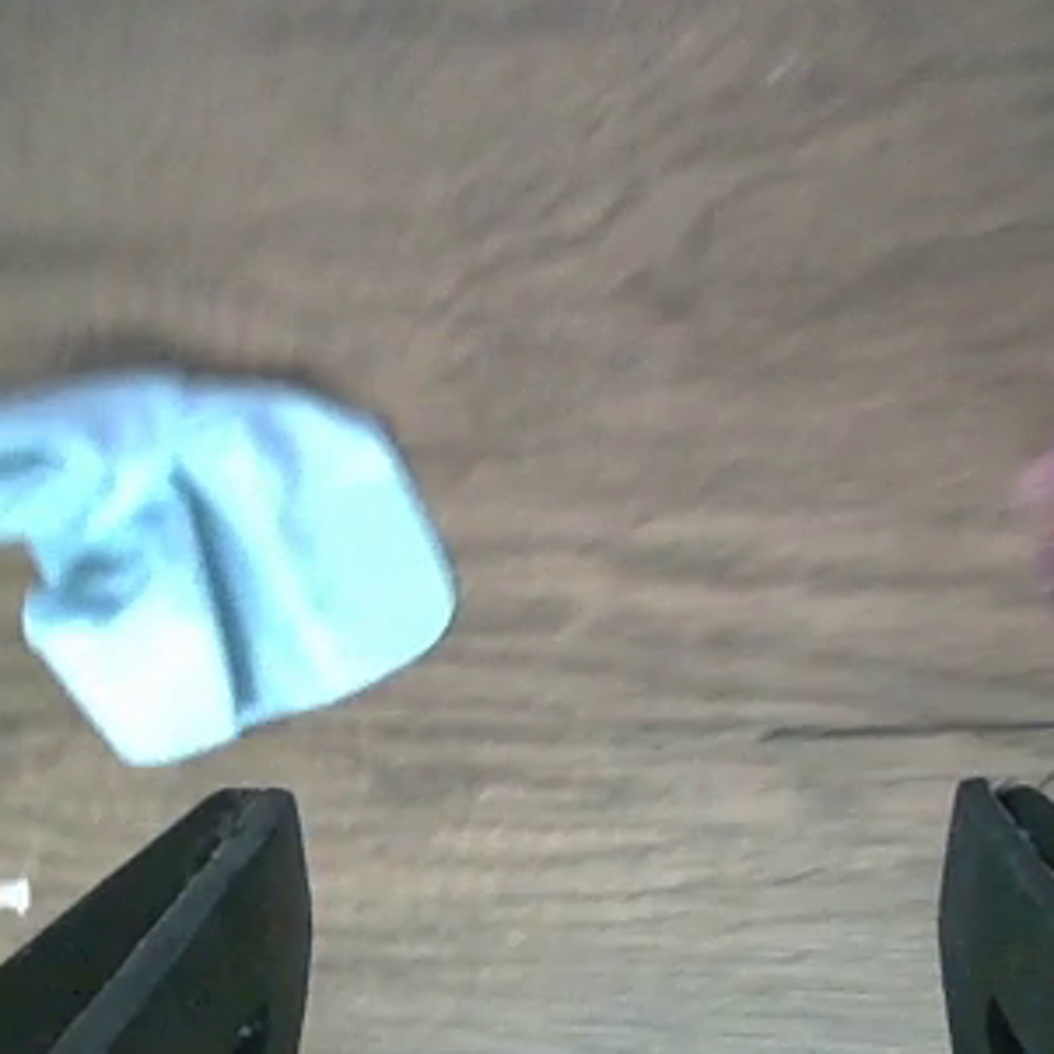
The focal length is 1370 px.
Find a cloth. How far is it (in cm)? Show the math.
Position in the image: (229, 534)
Endpoints: (29, 394), (169, 761)
Span in the image = √((169 - 29)² + (761 - 394)²) = 393 px
Real span ≈ 7.3 cm
Distance from the camera = focal length · real span / span in the image = 1370 · 7.3 / 393 = 25.4 cm
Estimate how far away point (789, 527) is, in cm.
23.3
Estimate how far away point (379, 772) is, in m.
0.247
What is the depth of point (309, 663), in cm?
25.2
